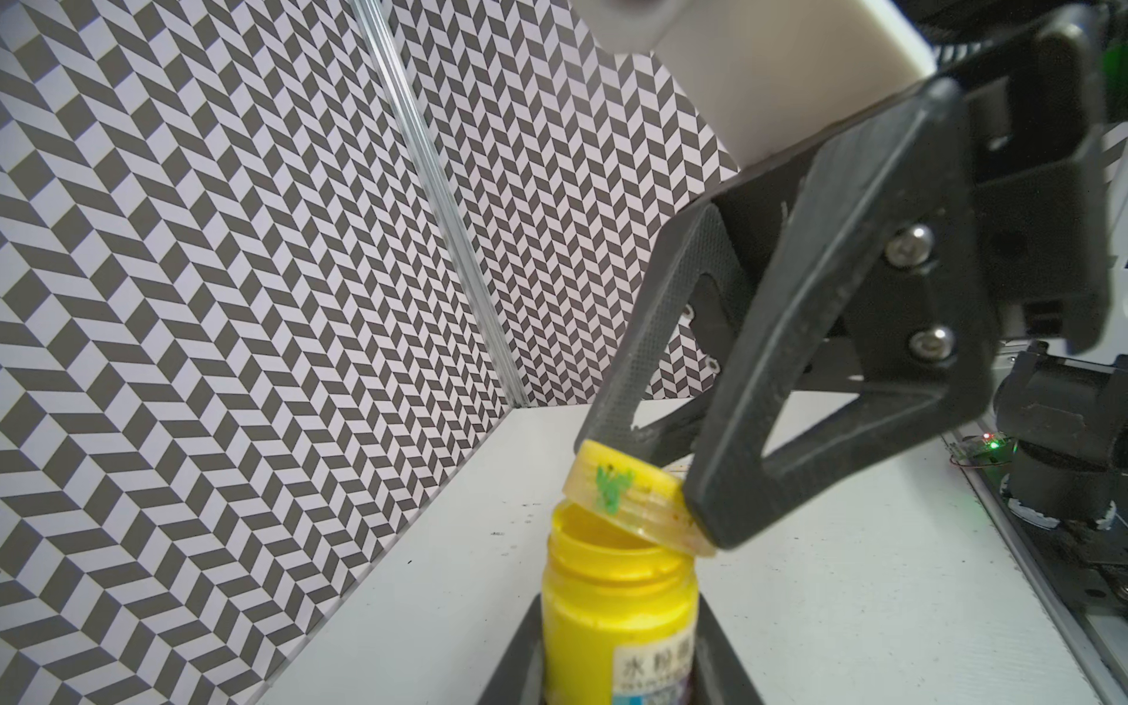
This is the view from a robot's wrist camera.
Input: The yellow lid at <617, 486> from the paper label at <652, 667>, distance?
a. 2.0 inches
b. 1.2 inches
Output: b.
